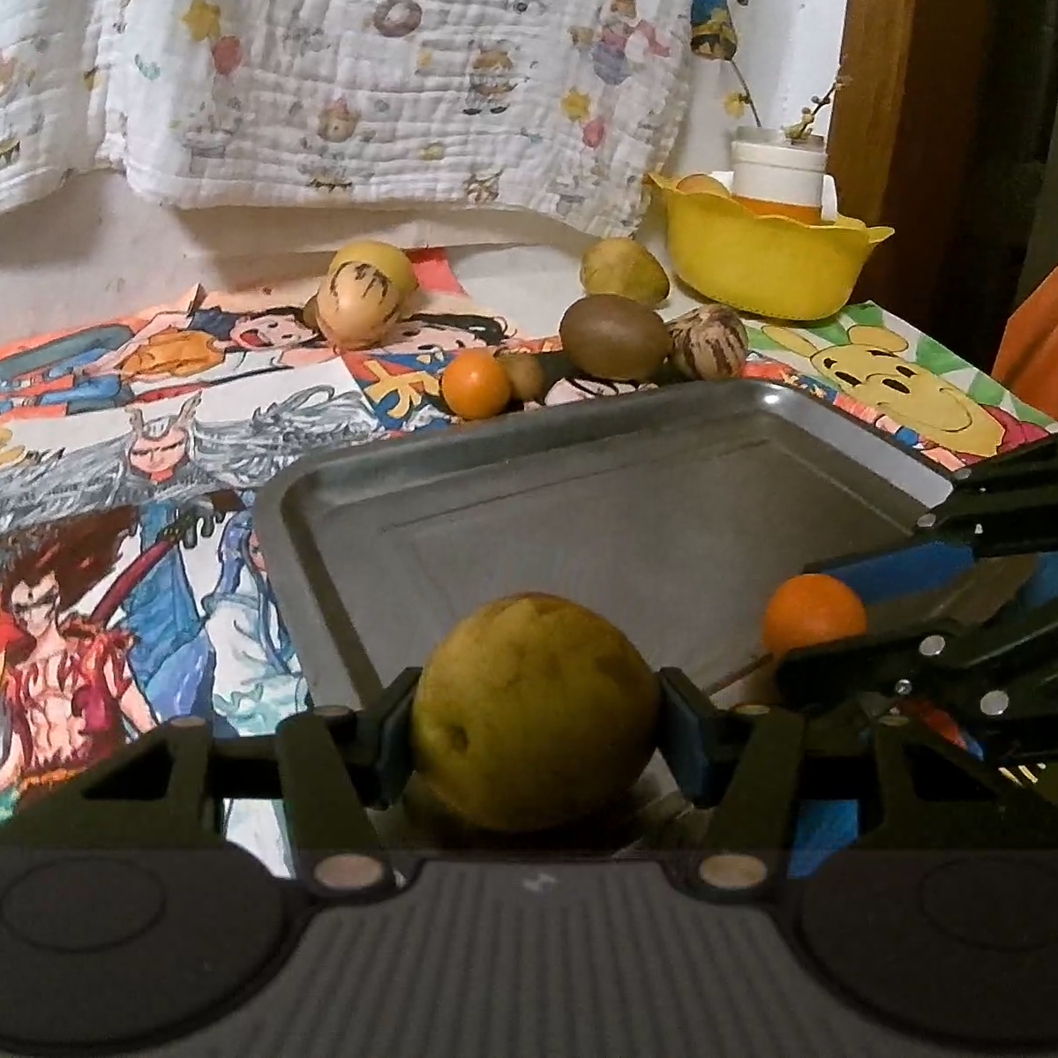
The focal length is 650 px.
d(the pear located at (x=533, y=710), the yellow bowl located at (x=765, y=260)) ... 46.0cm
the yellow bowl camera range ... 46.5cm
shallower of the pear and the brown wooden post ... the pear
camera range to the white jar ... 45.0cm
object width the pear ... 4.8cm
